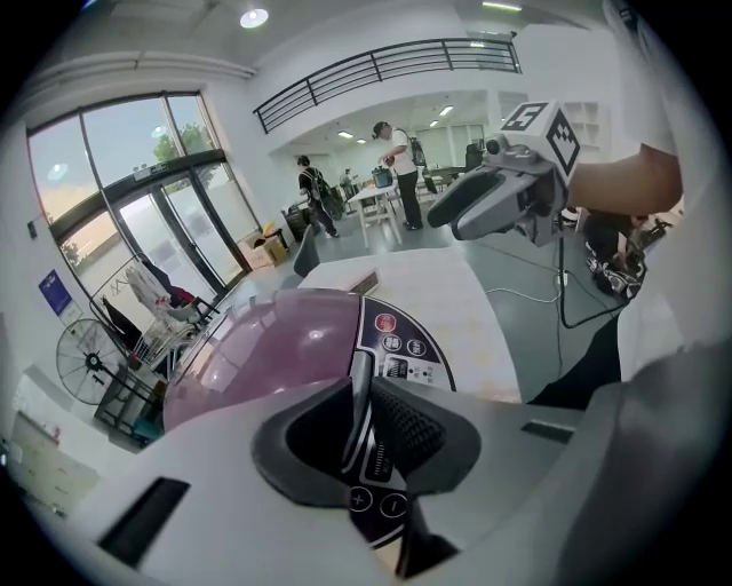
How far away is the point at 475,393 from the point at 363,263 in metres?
0.560

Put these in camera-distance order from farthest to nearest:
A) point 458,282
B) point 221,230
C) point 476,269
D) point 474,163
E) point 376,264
point 221,230 > point 474,163 > point 476,269 > point 376,264 > point 458,282

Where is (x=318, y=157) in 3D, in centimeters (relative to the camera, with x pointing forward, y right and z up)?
(487.6, -142.9, 462.0)

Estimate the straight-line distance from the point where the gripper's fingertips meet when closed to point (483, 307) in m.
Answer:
0.396

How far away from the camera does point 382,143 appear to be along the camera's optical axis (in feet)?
16.887

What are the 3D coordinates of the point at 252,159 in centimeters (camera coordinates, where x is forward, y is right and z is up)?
(303.4, -253.8, 313.7)

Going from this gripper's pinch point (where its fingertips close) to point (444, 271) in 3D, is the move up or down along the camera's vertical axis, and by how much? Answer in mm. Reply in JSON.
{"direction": "up", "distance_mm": 122}

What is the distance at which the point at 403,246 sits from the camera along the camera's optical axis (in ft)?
7.748

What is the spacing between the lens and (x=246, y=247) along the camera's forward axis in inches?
121.01

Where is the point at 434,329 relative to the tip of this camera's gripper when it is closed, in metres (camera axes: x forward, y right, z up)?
(0.263, 0.159, -0.028)

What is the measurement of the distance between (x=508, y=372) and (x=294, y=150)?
6.203 m

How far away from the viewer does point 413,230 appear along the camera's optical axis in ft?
8.843

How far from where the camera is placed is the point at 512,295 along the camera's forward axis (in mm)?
1196

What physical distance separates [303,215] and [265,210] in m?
0.945

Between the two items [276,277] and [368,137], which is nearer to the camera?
[276,277]

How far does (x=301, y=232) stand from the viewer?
12.785ft

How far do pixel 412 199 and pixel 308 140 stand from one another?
12.279 feet

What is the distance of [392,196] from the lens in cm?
280.3

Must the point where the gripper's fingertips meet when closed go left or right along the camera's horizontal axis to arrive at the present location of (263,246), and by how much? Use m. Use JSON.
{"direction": "left", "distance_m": 1.856}

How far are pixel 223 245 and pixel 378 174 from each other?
3.196 m

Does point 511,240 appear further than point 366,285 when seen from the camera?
Yes

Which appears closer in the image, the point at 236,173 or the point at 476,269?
the point at 476,269

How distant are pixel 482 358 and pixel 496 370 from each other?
0.118ft

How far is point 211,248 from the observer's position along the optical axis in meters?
2.640

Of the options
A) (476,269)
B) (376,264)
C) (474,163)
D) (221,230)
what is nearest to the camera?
(376,264)

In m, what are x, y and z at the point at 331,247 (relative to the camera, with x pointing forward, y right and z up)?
(3.114, -0.550, 0.848)

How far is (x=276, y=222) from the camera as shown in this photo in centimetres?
388.8
